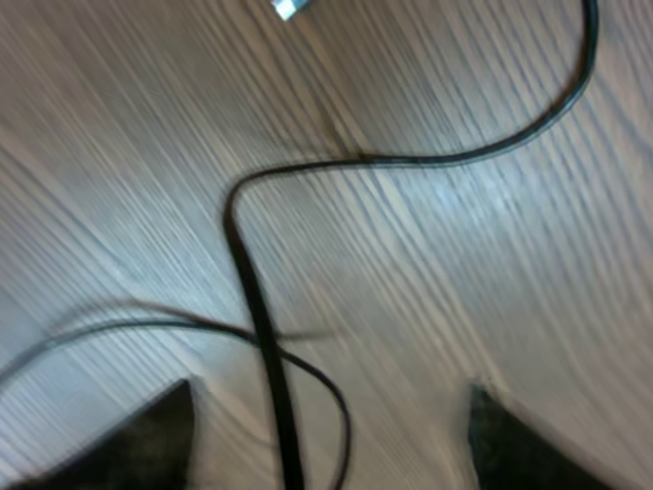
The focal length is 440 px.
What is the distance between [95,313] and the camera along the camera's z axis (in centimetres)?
28.5

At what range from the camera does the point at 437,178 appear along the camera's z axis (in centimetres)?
23.3

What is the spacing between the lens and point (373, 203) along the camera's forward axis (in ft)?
0.792

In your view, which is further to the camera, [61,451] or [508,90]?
[61,451]

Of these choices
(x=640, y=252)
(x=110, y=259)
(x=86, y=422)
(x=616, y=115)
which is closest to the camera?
(x=616, y=115)

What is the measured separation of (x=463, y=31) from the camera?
206 millimetres

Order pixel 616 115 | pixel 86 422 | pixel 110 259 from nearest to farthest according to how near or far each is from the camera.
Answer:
pixel 616 115, pixel 110 259, pixel 86 422

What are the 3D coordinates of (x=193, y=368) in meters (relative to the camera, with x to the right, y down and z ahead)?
(-0.088, 0.082, 0.295)

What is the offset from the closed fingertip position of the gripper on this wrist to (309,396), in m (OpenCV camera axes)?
(-0.012, 0.068, 0.201)

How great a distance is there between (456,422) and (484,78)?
217 mm

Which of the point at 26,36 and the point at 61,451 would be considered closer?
the point at 26,36

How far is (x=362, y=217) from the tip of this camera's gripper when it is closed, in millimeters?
159

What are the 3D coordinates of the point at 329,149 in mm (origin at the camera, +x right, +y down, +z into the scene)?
(2, -50, 232)

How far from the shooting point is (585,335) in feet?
0.859

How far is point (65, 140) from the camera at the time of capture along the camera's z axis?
24.2cm

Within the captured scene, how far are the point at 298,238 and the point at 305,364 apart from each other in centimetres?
8.7

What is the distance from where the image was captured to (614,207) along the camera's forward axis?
231mm

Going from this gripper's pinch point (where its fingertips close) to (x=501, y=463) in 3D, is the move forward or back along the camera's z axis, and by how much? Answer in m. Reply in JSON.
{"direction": "back", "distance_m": 0.027}

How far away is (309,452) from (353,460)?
1.25 inches

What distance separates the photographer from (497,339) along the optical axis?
268 millimetres

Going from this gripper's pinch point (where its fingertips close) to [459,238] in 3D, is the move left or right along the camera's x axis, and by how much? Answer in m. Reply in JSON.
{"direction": "right", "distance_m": 0.073}

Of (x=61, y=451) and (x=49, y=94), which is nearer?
(x=49, y=94)

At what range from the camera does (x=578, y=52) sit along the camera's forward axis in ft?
0.672

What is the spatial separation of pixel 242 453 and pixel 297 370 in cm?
8.8

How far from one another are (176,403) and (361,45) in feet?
0.608

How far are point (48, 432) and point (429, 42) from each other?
36.8 cm

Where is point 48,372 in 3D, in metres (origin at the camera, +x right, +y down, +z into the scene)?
(-0.192, 0.088, 0.306)
